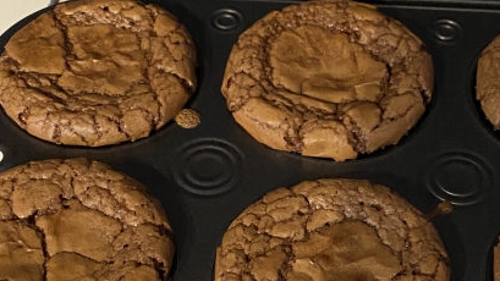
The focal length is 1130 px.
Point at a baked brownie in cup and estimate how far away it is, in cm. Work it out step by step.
Position in the image: (333, 280)
Edge pixels: (215, 280), (448, 280)
Apparent size = 448 - 215 = 233 px
Physical size ≈ 7.4 cm
Depth = focal length · physical size / apparent size = 1130 · 7.4 / 233 = 35.9 cm
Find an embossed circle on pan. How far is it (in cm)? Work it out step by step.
Position in the image: (208, 167)
Edge pixels: (172, 171), (242, 163)
Apparent size = √((242 - 172)² + (171 - 163)²) = 70 px
Physical size ≈ 2.4 cm
Depth = focal length · physical size / apparent size = 1130 · 2.4 / 70 = 38.7 cm
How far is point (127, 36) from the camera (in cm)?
41.2
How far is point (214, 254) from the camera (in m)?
0.369
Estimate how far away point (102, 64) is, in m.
0.404
